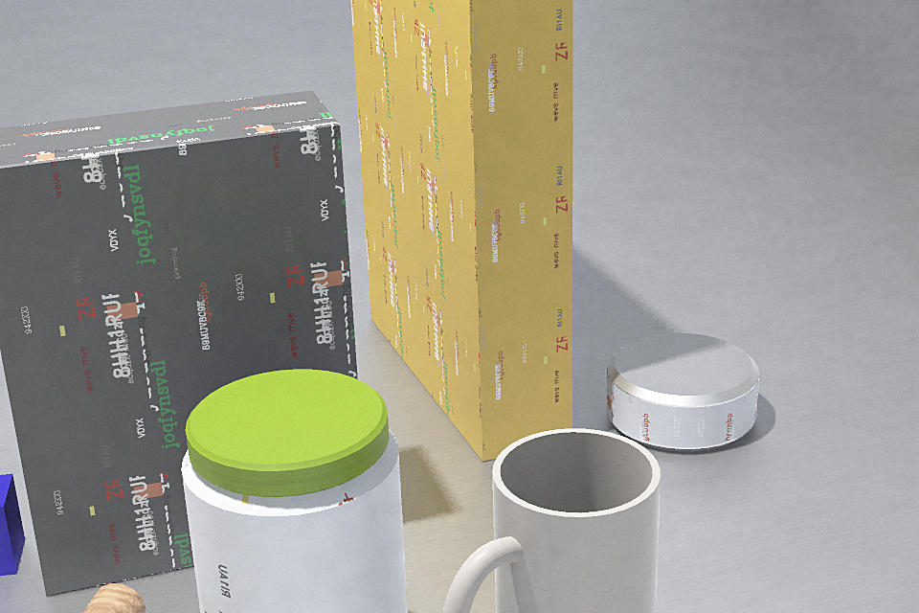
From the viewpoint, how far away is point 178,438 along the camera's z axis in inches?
26.83

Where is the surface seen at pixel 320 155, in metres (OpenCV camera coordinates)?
(-0.062, -0.068, 0.647)

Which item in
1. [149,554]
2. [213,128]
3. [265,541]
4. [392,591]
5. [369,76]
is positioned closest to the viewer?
[265,541]

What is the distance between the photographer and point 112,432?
670mm

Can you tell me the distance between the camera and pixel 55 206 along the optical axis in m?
0.619

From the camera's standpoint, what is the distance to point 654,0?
174.6 cm

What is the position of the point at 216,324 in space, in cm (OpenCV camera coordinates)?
(-11.2, 0.8, 66.4)

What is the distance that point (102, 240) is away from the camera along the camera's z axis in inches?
24.88

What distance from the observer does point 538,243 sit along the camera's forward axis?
29.57 inches

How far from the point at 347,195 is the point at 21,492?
1.514 feet

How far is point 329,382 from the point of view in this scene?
0.610 m

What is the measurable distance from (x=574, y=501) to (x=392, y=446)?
0.266ft

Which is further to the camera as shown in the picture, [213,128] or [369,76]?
[369,76]

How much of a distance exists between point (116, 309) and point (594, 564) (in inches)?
9.72

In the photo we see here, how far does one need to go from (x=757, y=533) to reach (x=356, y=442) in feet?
0.834

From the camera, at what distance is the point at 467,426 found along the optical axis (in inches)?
31.76

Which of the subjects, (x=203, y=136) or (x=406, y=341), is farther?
(x=406, y=341)
